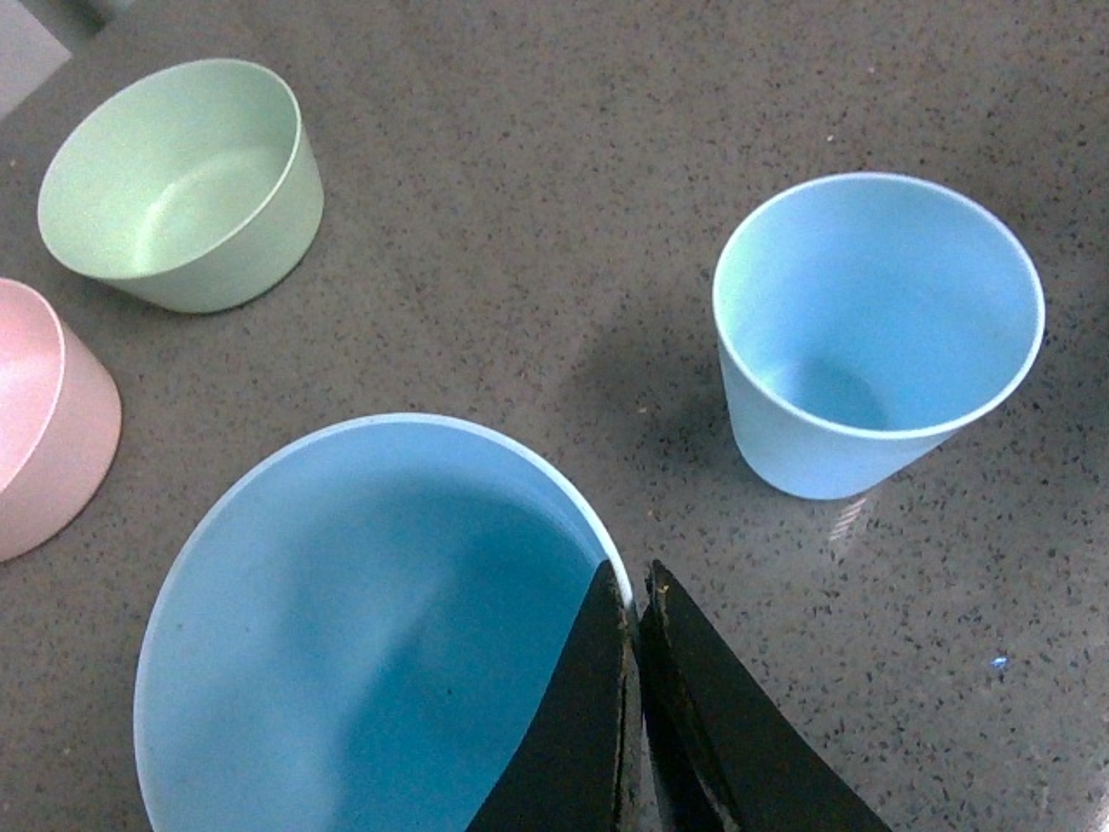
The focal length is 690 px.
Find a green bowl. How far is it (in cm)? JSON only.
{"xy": [182, 195], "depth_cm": 33.3}
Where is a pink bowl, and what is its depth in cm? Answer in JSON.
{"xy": [59, 397], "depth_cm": 24.3}
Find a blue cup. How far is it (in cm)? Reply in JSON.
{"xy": [879, 302], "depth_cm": 20.5}
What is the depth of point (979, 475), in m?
0.226
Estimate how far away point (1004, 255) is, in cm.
16.4
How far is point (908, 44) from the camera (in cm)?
30.0
